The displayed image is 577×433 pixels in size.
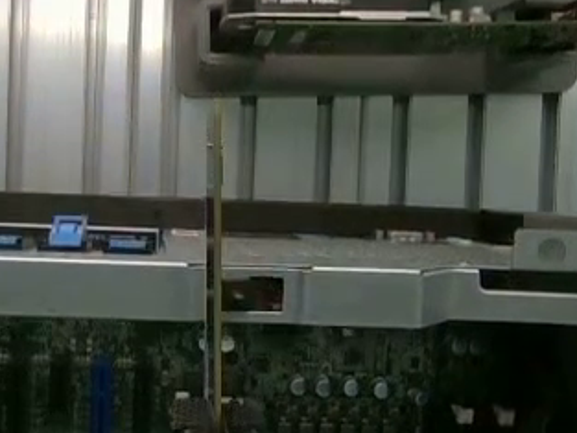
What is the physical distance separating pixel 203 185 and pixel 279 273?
0.553 ft

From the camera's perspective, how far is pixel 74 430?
347mm

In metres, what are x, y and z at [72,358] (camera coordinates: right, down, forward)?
(-0.105, 0.070, 0.346)

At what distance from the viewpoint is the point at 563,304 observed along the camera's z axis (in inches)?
9.57

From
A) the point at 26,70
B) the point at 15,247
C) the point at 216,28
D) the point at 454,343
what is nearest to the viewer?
the point at 15,247

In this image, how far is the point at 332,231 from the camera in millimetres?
366

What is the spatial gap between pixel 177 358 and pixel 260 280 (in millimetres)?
162

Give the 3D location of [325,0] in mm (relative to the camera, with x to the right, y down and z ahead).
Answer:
(14, -88, 299)

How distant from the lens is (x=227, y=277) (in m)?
0.207

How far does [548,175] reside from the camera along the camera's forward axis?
408 mm

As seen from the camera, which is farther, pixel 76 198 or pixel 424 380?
pixel 424 380

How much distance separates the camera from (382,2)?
0.303 m

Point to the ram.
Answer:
[216,251]

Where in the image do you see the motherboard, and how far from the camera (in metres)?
[336,387], 0.369 metres

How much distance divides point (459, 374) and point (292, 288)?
19.8cm

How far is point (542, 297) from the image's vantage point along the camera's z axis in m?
0.242

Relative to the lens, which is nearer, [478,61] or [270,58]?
[270,58]

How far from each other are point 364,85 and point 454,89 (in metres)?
0.048

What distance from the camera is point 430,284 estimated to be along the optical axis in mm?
223
